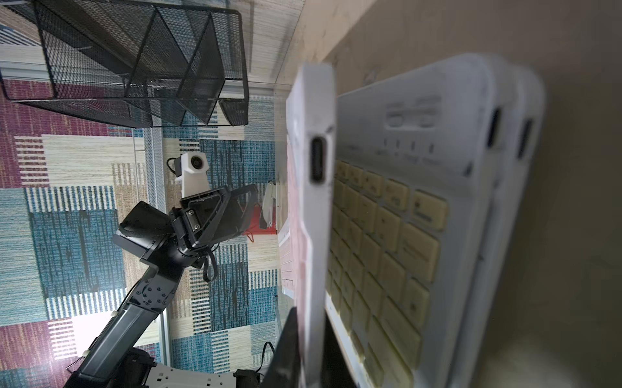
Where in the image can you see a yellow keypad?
(380,255)

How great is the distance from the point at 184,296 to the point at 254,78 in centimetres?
75.1

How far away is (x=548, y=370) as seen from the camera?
0.205 feet

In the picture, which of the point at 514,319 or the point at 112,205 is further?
the point at 112,205

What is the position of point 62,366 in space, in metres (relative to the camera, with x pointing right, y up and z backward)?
(-0.811, -0.540, -0.721)

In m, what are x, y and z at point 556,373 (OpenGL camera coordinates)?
(0.070, -0.047, -0.061)

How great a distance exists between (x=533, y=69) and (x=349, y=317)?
0.124 meters

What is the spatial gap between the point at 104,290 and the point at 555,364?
102.8 cm

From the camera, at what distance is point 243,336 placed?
0.878 m

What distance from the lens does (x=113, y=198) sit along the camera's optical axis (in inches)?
27.30

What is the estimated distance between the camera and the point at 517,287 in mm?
69

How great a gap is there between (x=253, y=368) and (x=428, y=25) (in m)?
0.141

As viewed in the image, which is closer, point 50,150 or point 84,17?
point 84,17

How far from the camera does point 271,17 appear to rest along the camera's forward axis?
14.65 inches

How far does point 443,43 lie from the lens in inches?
3.58

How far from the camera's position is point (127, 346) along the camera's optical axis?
0.399m

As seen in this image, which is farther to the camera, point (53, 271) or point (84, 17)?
point (53, 271)

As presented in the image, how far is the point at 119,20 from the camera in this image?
382 mm
